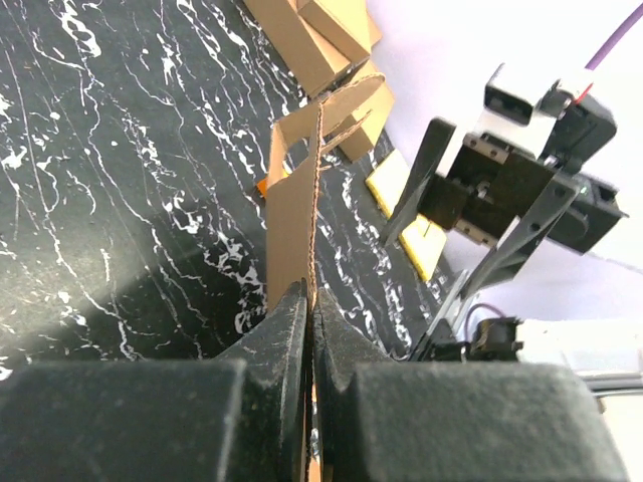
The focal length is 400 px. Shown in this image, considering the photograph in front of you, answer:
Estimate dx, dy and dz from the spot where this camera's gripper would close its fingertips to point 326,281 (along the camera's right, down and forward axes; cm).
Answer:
(1.7, 3.1, 37.0)

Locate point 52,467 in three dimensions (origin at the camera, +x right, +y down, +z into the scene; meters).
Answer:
(-0.019, 0.016, 0.029)

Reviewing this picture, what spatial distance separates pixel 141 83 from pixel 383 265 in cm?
42.2

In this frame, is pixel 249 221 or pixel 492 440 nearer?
pixel 492 440

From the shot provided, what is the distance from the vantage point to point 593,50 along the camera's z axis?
628mm

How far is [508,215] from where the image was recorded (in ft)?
1.142

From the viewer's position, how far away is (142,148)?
1.240 feet

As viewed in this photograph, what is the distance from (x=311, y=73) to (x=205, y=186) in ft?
0.938

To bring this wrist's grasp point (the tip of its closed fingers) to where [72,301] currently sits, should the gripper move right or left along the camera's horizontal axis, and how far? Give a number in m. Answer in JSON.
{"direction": "left", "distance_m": 0.181}

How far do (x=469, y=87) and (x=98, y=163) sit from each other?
0.661 metres

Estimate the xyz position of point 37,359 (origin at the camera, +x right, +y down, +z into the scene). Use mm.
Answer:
(-191, 80, 269)

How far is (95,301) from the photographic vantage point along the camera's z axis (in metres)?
0.307

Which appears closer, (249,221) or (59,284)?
(59,284)

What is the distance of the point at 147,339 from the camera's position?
0.328 meters

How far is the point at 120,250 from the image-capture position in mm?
333

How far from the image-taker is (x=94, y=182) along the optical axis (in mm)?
335

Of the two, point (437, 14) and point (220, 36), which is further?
point (437, 14)

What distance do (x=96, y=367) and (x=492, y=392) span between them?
0.033 metres

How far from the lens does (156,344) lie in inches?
13.07

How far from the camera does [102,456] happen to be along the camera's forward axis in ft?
0.095

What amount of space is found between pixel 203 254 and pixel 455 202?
0.249m

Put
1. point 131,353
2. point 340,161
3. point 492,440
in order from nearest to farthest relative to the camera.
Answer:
1. point 492,440
2. point 131,353
3. point 340,161

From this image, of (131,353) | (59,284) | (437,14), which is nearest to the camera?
(59,284)

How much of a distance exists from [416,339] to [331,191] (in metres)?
0.281

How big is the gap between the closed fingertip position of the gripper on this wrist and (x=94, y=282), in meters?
0.237

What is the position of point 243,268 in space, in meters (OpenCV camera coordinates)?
(-0.076, 0.027, 0.425)

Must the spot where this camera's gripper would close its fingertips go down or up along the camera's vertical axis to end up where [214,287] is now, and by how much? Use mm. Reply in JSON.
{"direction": "down", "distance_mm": 25}
